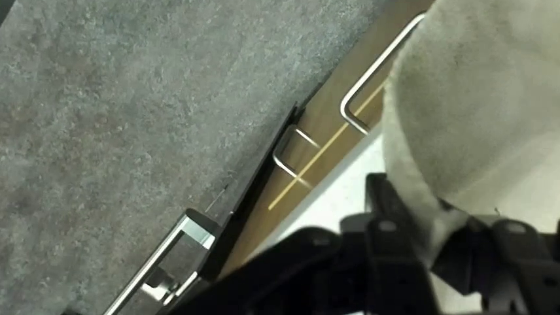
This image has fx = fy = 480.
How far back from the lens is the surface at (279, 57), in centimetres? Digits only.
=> 123.3
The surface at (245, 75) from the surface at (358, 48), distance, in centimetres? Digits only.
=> 44.9
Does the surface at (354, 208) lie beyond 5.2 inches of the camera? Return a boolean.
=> True
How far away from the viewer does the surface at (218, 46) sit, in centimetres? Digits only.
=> 126.3
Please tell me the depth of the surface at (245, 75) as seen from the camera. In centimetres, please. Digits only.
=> 128.0
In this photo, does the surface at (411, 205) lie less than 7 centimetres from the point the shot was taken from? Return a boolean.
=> False
